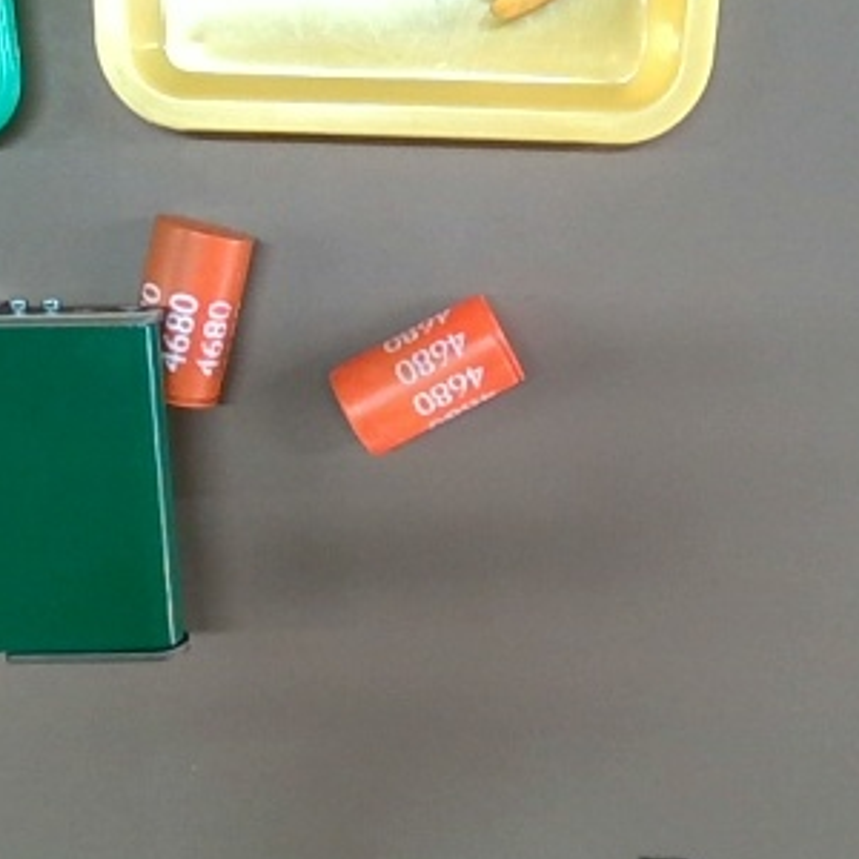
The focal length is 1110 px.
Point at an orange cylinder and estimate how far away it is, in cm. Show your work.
Location: (428, 376)
Edges: (347, 418), (503, 335)
Size in the image = sqrt((503 - 347)^2 + (418 - 335)^2) = 177 px
Actual size ≈ 8.1 cm
Distance from the camera = focal length * actual size / size in the image = 1110 * 8.1 / 177 = 50.8 cm
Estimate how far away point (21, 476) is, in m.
0.484
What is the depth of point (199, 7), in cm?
49.2
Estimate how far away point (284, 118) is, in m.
0.485
